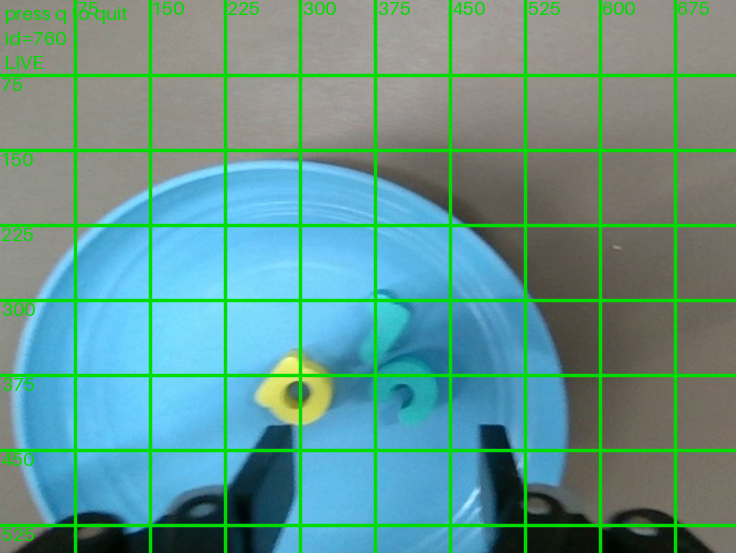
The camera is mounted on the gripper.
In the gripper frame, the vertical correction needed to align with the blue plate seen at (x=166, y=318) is 0.027 m up.
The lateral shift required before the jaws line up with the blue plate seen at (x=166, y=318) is 0.086 m to the left.
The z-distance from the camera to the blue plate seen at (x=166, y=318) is 0.216 m.
